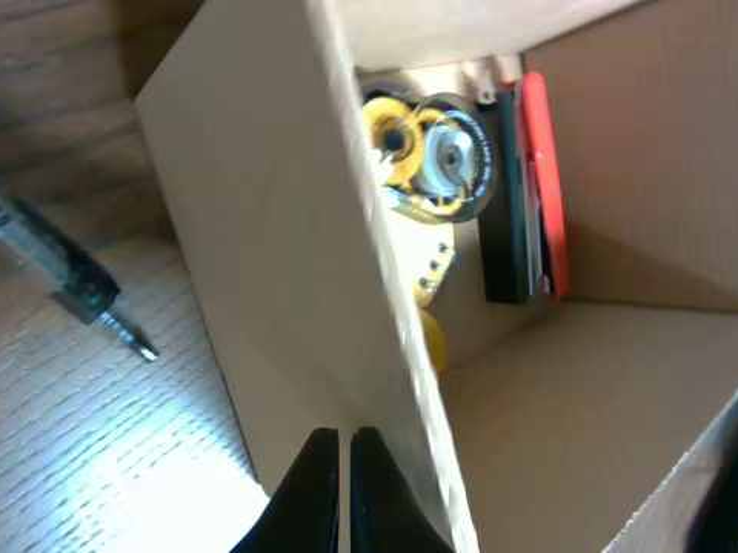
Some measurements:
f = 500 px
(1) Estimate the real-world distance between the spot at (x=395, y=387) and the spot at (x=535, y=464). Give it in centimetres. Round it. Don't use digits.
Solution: Nine centimetres.
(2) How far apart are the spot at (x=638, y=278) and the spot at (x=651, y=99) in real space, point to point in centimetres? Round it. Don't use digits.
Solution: Eight centimetres.
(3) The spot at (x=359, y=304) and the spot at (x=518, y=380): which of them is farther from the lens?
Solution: The spot at (x=518, y=380).
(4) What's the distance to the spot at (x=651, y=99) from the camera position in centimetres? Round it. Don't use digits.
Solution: Twenty-one centimetres.
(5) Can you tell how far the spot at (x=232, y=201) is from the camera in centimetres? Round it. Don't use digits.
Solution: Twelve centimetres.
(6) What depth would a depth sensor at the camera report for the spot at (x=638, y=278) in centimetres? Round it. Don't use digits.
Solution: Twenty-three centimetres.
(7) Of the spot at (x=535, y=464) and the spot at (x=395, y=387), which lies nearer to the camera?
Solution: The spot at (x=395, y=387).
